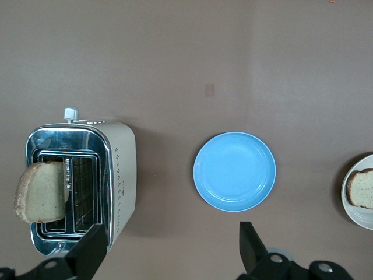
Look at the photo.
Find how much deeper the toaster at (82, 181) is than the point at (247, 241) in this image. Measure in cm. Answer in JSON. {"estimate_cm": 28.1}
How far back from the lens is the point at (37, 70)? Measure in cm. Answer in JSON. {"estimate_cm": 54.6}
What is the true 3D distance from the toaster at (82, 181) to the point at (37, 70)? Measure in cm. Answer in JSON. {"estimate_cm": 33.3}
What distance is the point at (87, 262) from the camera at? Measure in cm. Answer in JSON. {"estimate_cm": 12.3}
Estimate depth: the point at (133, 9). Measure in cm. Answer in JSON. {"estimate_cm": 52.4}
